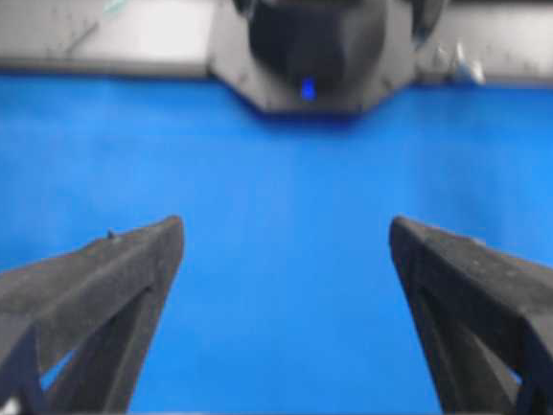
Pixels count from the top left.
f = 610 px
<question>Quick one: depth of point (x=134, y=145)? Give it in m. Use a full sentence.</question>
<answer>Point (x=134, y=145) appears at a camera distance of 0.522 metres.</answer>
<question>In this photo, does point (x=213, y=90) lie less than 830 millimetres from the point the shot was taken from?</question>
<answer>yes</answer>
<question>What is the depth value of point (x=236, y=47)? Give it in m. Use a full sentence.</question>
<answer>The depth of point (x=236, y=47) is 0.560 metres.</answer>
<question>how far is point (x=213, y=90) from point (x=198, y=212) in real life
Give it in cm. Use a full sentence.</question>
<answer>Measured point to point, point (x=198, y=212) and point (x=213, y=90) are 13.0 centimetres apart.</answer>
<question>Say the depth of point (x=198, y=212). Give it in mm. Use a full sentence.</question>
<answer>The range from the camera to point (x=198, y=212) is 484 millimetres.</answer>
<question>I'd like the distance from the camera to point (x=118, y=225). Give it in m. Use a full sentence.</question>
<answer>The range from the camera to point (x=118, y=225) is 0.478 metres.</answer>
